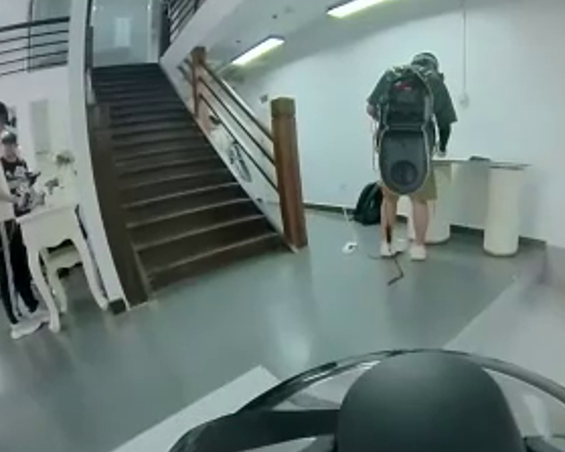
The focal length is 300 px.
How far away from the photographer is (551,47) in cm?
165.2

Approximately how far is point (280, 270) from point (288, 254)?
354 mm

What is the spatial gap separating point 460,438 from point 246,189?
3.307 meters

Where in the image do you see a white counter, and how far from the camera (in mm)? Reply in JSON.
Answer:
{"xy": [474, 203], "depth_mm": 2434}

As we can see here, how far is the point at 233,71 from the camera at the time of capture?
538.2cm

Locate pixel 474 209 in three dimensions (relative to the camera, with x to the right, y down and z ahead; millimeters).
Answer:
(1696, -213, 2443)

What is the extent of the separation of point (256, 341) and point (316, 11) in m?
3.704

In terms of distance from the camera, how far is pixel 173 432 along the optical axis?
0.410m

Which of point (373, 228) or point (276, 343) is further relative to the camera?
point (373, 228)

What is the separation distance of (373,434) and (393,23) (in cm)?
367.7

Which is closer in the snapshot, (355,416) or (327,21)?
(355,416)

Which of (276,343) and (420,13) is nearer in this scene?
(276,343)

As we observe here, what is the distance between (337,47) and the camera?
3.595 m

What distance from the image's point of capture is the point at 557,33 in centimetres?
159.4

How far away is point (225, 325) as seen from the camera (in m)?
1.739

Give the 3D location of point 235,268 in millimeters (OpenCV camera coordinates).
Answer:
(-367, 322, 2545)

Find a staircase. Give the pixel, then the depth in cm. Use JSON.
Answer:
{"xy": [171, 181], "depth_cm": 322.5}

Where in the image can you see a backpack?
[410, 130]

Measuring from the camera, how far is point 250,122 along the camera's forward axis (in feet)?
11.140

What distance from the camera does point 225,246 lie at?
275.6 cm
